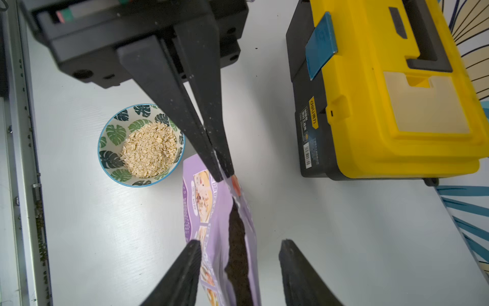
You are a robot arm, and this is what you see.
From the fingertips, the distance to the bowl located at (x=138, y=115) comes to 27.3 centimeters.
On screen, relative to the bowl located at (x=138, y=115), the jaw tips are lower.
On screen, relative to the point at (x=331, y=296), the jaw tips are higher.
